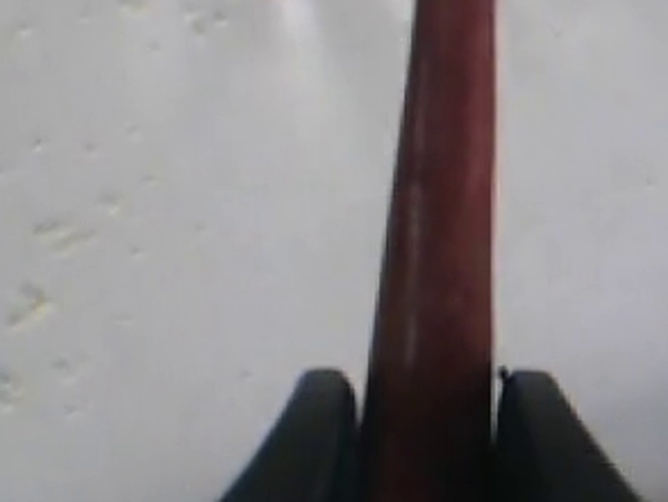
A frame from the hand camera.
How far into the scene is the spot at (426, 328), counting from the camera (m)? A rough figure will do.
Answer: 0.11 metres
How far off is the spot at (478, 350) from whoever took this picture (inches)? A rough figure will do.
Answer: 4 inches
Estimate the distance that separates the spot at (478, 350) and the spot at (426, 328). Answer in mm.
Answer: 6 millimetres
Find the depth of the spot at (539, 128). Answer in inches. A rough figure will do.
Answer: 9 inches
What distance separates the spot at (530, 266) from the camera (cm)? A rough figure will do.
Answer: 24 centimetres
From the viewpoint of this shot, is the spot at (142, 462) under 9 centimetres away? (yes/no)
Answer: no
